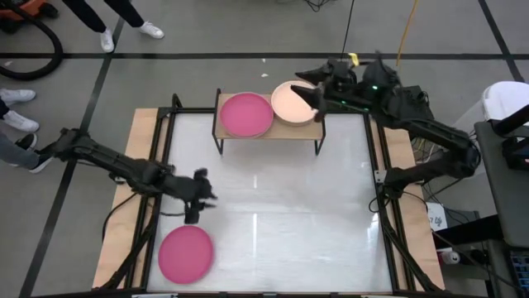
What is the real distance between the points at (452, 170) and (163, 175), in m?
0.770
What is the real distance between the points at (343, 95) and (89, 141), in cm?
67.7
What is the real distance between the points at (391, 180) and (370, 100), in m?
0.376
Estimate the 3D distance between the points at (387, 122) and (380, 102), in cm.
5.7
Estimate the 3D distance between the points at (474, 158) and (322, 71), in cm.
44.6
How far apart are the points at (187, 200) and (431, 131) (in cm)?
69.1
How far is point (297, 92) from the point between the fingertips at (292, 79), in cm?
3.7
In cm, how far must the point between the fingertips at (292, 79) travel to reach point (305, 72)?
3.9
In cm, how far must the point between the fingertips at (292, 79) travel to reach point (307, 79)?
4.5
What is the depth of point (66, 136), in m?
0.742
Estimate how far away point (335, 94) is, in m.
0.633
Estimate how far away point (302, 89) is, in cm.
64.2
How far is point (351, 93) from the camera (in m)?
0.635
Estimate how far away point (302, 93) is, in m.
0.649
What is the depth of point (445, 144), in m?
0.637
